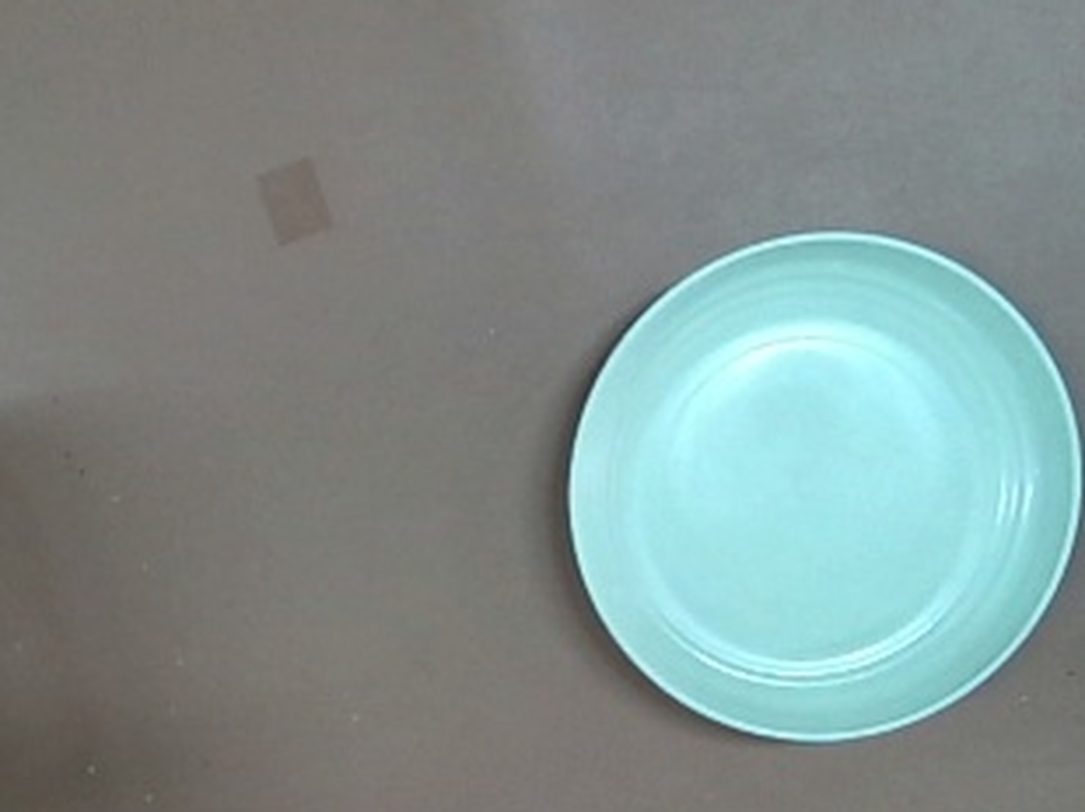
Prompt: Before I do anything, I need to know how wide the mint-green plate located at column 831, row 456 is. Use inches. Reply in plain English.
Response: Edge to edge, the mint-green plate located at column 831, row 456 spans 7.9 inches.

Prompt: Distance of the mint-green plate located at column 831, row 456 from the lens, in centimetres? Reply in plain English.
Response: The depth of the mint-green plate located at column 831, row 456 is 54.8 centimetres.

